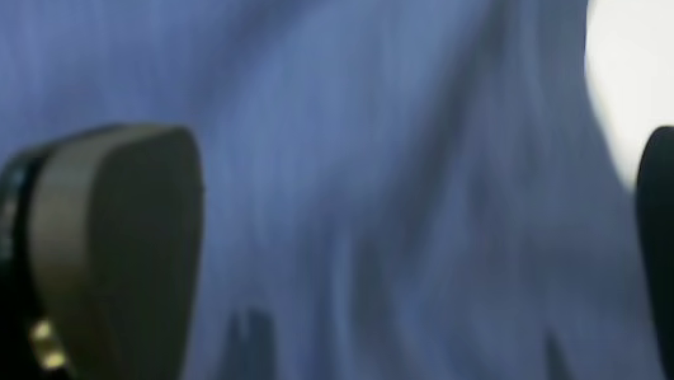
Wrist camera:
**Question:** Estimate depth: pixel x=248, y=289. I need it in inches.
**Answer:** 9.2

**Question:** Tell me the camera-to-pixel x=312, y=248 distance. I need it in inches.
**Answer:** 9.2

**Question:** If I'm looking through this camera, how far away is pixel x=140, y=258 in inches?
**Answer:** 3.3

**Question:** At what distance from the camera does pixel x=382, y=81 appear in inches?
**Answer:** 9.7

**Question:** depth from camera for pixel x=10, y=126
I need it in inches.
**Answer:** 9.6

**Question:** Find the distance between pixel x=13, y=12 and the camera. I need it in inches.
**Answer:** 9.9

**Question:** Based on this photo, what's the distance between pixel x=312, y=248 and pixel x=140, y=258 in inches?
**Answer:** 6.0

